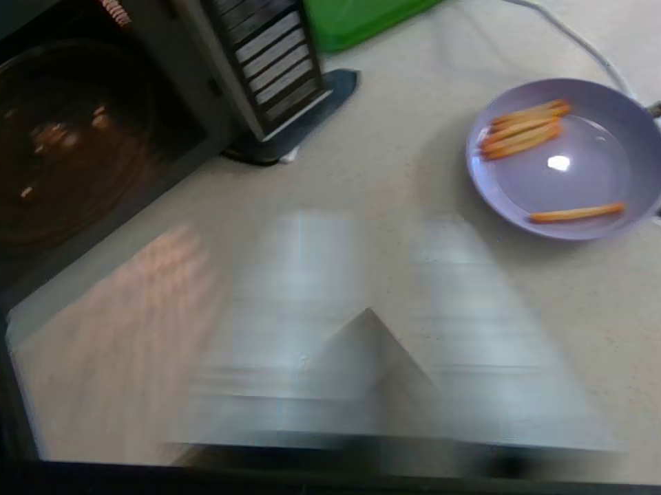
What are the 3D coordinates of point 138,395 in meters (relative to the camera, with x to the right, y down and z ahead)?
(-0.205, 0.158, 0.468)

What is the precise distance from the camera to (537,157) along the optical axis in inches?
19.81

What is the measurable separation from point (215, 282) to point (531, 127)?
40.3 centimetres

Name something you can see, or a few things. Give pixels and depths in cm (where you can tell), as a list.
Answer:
- glass turntable (46, 145)
- plate (596, 179): 48.0 cm

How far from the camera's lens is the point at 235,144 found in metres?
0.534

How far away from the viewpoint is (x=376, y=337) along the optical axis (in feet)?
1.478

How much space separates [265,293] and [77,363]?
0.230 metres

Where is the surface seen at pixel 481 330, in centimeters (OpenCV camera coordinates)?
(14.8, 8.1, 43.7)

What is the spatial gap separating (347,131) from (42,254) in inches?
15.24

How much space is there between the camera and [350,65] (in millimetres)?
587

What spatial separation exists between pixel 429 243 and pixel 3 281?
1.579 ft

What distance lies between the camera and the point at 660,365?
400 millimetres

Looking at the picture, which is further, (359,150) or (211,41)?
(359,150)

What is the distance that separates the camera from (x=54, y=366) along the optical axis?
0.498 meters

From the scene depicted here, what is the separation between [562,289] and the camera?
438 millimetres

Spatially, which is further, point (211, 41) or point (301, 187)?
point (301, 187)

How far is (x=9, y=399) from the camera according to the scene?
47.5cm
